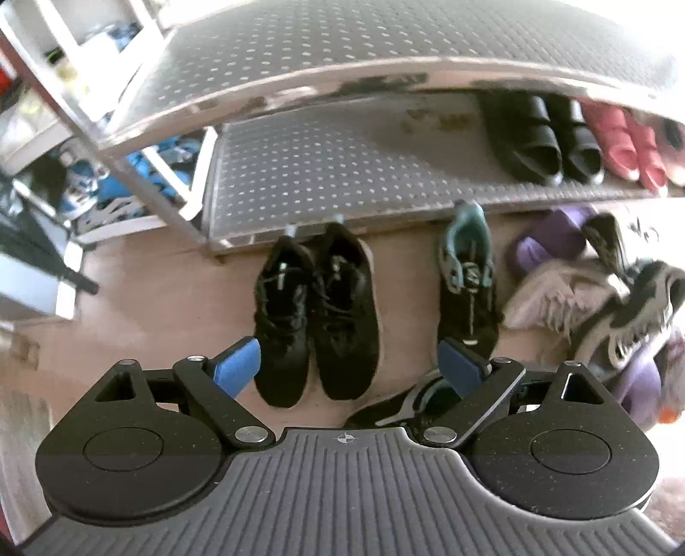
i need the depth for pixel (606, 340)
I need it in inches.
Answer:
Around 13 inches.
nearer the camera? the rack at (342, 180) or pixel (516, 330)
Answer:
Pixel (516, 330).
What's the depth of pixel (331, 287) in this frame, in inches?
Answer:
Around 16 inches.
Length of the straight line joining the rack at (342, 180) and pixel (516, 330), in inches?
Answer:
Around 15 inches.
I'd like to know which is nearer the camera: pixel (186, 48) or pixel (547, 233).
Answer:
Pixel (186, 48).
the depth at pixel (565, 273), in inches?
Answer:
Around 15 inches.
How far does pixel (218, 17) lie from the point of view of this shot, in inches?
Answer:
Around 13 inches.
